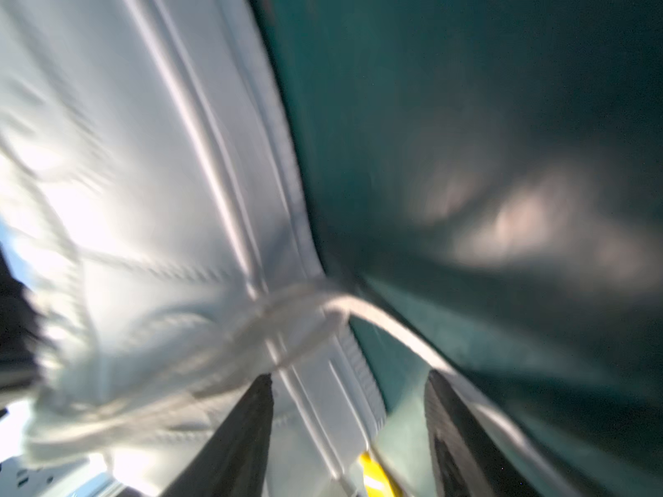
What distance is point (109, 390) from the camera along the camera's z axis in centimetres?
9.0

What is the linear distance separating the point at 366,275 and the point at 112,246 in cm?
7.6

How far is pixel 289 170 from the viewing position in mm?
93

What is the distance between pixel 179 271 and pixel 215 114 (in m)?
0.043

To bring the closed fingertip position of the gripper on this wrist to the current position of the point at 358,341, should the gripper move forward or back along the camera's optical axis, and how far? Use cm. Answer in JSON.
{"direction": "forward", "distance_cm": 4.1}

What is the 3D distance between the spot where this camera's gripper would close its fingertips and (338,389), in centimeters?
4.2

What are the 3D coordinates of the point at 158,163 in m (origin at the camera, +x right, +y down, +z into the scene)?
(-0.044, -0.020, 0.072)

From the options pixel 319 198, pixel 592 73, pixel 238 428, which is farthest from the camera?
pixel 319 198

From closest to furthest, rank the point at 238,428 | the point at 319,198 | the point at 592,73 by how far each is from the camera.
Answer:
the point at 592,73 → the point at 238,428 → the point at 319,198

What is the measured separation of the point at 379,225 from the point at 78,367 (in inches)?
3.94

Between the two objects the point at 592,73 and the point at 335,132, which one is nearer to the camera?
the point at 592,73

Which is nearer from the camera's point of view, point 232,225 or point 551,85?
point 551,85

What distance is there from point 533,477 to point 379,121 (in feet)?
0.334

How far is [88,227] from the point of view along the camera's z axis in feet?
0.247

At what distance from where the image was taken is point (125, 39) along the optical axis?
0.061 metres

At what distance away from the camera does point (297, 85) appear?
79 mm

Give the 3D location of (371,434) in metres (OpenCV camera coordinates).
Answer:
(0.022, 0.092, 0.155)

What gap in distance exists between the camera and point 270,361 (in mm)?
108

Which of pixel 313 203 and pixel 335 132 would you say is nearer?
pixel 335 132

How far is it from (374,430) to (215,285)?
0.119 meters

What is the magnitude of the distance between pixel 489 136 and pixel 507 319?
0.038 m

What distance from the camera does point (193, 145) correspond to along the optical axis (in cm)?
7.3

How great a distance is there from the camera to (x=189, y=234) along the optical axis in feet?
0.269

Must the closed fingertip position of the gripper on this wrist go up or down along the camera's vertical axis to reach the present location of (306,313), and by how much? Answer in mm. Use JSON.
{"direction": "up", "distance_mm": 19}

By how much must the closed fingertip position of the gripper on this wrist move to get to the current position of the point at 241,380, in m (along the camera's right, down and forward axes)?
(-0.034, -0.001, 0.004)

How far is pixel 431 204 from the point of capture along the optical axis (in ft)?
0.200

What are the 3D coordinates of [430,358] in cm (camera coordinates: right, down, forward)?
(3.3, 3.3, 9.3)
